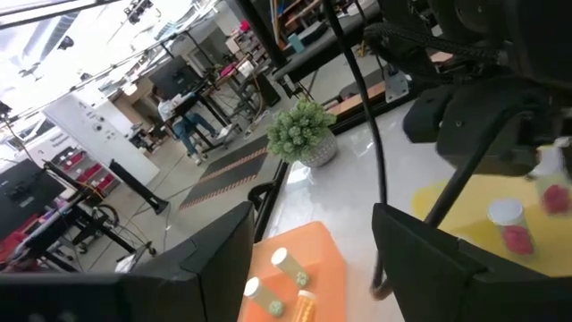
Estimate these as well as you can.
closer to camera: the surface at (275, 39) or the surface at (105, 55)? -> surface at (275, 39)
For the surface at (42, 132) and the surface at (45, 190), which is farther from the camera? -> surface at (42, 132)
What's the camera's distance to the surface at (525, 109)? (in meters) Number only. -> 0.17
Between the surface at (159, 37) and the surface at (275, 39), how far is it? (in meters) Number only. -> 4.82
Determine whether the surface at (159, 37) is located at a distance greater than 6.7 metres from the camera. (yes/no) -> No.
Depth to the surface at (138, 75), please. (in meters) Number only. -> 4.95
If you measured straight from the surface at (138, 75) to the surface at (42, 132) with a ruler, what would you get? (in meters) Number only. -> 1.67
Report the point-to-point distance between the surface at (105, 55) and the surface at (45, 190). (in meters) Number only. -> 2.91
